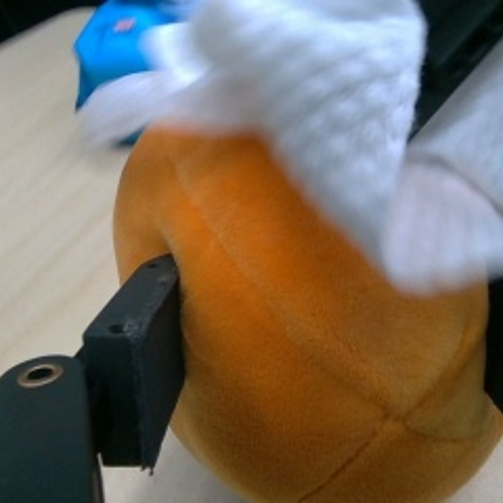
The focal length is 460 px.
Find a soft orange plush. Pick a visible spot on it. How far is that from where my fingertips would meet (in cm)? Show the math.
Where the fingertips would meet: at (325, 282), depth ≈ 11.4 cm
Soft orange plush: at (334, 411), depth ≈ 7.6 cm
Ahead = object depth − fingertip depth = 7.6 − 11.4 = -3.8 cm
Right of the fingertips ≈ -0.2 cm
Down from the fingertips ≈ 1.9 cm
Straight-line distance = √(ahead² + right² + down²) = √((-3.8)² + (-0.2)² + 1.9²) = 4.3 cm
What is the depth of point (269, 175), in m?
0.095
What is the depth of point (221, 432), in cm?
8.1
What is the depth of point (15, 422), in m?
0.053
